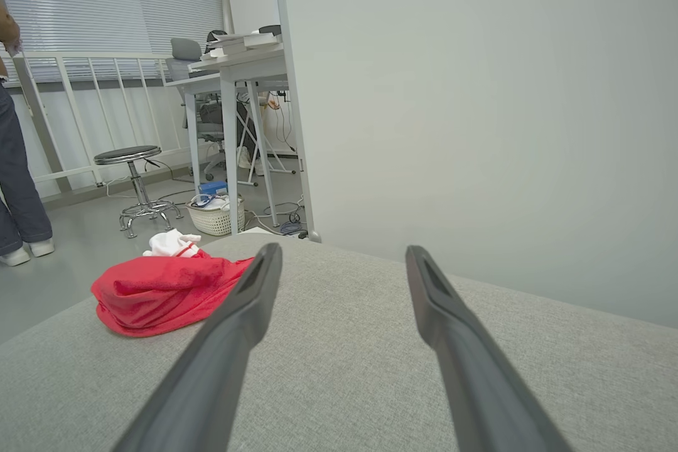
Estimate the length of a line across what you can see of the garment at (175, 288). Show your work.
Physical size: about 8.5 cm
Endpoints: (168, 256), (184, 325)
Apparent size = sqrt((184 - 168)^2 + (325 - 256)^2) = 71 px
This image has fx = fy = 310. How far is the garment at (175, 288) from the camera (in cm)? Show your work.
Distance from the camera = focal length * physical size / apparent size = 310 * 8.5 / 71 = 37.1 cm
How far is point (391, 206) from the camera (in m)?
0.716
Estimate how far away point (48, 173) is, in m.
2.357
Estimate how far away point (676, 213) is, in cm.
42.3
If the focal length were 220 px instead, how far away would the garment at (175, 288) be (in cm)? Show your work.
Distance from the camera = focal length * physical size / apparent size = 220 * 8.5 / 71 = 26.3 cm
